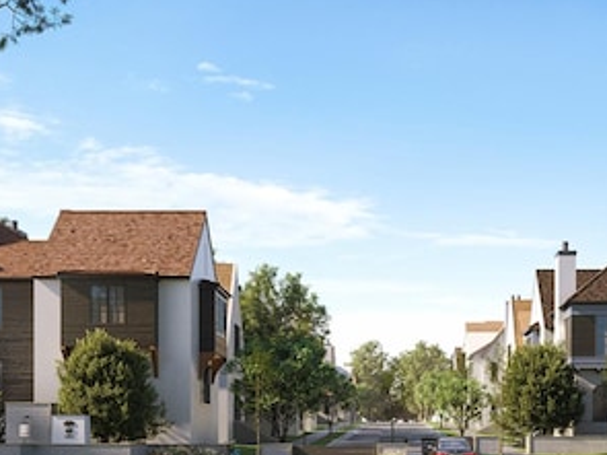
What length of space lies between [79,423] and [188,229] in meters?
15.2

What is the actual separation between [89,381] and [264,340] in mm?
14103

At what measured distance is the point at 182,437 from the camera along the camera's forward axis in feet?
184

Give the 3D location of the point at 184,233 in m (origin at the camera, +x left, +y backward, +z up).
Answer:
(5.51, -58.70, -0.27)

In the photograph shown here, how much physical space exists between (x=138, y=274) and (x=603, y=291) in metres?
25.6

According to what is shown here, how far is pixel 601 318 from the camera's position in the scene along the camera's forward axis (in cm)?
6596

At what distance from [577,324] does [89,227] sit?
26011 millimetres

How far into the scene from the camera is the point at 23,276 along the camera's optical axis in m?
57.1

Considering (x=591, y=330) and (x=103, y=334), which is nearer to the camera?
(x=103, y=334)

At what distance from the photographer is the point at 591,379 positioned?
65.8 meters

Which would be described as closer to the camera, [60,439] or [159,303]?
[60,439]

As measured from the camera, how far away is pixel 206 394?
5935 cm

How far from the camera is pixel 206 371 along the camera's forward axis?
59.0 metres

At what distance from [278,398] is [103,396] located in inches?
447

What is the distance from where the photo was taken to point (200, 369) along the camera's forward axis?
58061mm

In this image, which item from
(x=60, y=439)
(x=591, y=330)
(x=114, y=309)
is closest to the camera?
(x=60, y=439)

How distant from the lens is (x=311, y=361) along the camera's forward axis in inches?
2406

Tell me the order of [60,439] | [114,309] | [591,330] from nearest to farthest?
[60,439]
[114,309]
[591,330]

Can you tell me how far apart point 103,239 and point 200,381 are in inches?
310

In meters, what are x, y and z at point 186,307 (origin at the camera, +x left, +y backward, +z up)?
(5.23, -56.86, -3.59)

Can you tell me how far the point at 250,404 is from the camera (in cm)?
5897

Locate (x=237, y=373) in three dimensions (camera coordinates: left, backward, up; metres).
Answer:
(3.50, -67.93, -7.83)
